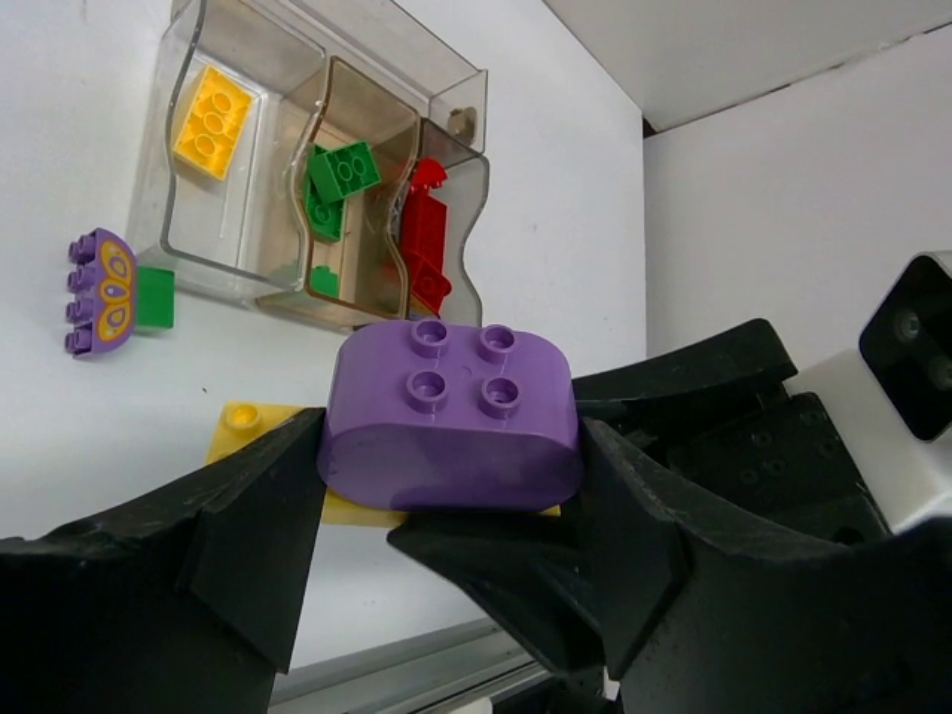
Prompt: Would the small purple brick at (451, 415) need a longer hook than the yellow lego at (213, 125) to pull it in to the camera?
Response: No

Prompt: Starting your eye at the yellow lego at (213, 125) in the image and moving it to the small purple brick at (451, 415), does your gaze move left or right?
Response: Right

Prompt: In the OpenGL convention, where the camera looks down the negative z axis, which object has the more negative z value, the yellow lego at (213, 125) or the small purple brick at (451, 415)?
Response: The yellow lego

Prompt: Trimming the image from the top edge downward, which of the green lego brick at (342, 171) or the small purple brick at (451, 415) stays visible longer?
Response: The small purple brick

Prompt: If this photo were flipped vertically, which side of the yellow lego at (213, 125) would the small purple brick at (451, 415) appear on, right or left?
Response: Right

